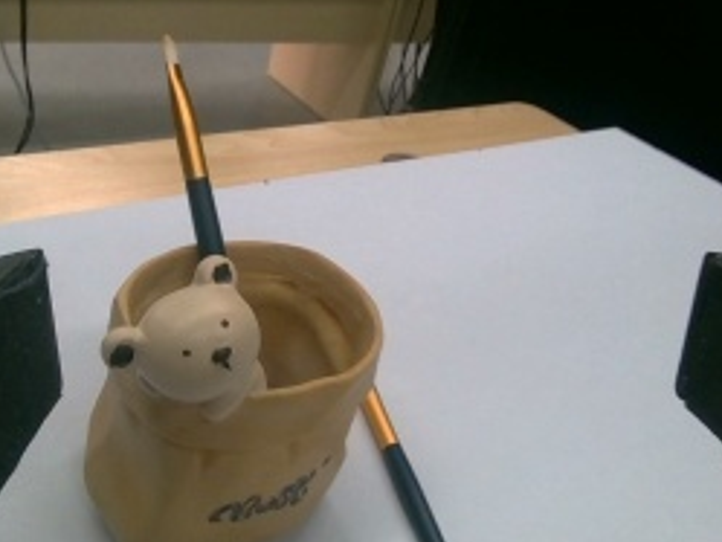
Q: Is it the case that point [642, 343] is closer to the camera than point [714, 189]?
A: Yes
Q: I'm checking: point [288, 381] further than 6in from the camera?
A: Yes
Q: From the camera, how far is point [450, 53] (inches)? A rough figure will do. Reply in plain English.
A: Along the camera's viewing axis, point [450, 53] is 60in out.
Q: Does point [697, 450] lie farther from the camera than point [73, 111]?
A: No
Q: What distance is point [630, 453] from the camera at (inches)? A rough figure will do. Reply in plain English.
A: The estimated depth of point [630, 453] from the camera is 11in.
